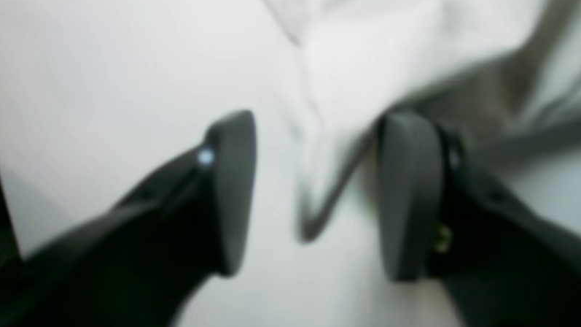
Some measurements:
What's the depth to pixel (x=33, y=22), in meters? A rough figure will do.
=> 0.32
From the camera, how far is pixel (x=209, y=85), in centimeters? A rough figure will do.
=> 25
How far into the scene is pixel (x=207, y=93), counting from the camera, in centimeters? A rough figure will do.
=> 25
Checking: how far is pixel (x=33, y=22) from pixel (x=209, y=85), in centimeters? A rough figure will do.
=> 18
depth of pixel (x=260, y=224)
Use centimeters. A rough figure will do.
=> 24
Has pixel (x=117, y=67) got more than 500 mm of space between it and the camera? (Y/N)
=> N
